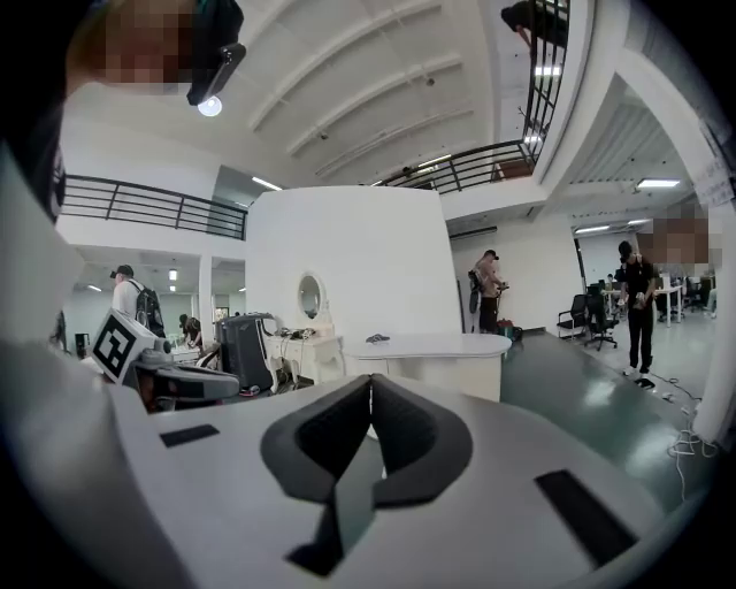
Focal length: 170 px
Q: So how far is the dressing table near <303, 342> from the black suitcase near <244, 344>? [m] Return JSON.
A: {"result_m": 1.06}
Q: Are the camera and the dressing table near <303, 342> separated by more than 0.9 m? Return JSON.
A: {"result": true}
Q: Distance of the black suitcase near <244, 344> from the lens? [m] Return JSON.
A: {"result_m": 1.98}
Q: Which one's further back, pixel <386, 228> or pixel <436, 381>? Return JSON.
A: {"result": "pixel <386, 228>"}
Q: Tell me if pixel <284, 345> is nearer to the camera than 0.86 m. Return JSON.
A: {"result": false}
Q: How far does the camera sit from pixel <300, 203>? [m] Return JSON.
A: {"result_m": 2.46}
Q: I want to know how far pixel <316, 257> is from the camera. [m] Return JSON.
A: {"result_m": 2.21}
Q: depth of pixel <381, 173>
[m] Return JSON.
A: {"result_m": 5.75}
